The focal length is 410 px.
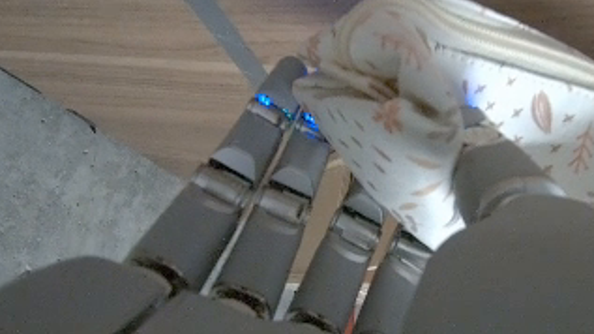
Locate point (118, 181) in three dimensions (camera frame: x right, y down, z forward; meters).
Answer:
(-0.187, 0.018, 0.506)

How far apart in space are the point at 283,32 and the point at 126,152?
1.077 feet

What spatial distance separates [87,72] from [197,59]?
107 millimetres

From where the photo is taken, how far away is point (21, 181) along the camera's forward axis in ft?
1.348

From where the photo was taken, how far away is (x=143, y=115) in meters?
0.406

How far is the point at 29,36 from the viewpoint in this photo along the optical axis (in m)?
0.325

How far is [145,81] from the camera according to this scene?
13.44 inches

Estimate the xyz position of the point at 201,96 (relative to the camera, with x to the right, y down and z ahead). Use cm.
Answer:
(-6.7, -4.7, 34.1)

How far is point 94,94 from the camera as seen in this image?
389 millimetres

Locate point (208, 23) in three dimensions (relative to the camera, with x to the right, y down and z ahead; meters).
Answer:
(-0.045, -0.071, 0.254)

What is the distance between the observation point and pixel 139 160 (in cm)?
52.9

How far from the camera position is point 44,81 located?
0.388m

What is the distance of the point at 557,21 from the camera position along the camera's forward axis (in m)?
0.176

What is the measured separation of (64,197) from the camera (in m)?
0.447
